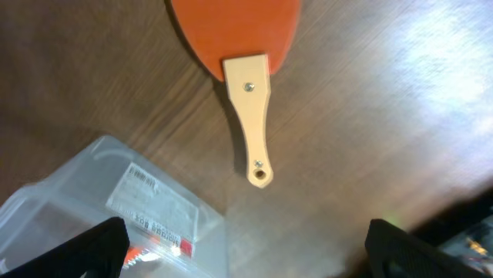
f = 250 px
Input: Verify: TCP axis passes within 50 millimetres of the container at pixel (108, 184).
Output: nope
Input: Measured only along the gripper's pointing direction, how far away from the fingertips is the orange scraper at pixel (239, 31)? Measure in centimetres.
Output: Estimated 14.2 centimetres.
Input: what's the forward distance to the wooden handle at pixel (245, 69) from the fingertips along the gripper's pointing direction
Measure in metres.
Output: The wooden handle at pixel (245, 69): 0.135 metres.
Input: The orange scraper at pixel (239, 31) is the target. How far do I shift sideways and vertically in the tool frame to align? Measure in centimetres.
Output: Move 0.5 centimetres left and 6.6 centimetres up.
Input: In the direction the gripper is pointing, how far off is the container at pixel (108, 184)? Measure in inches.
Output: Still 3.4 inches.
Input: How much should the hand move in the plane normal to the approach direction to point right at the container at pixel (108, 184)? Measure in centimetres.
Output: It's 10.4 centimetres left and 4.0 centimetres down.
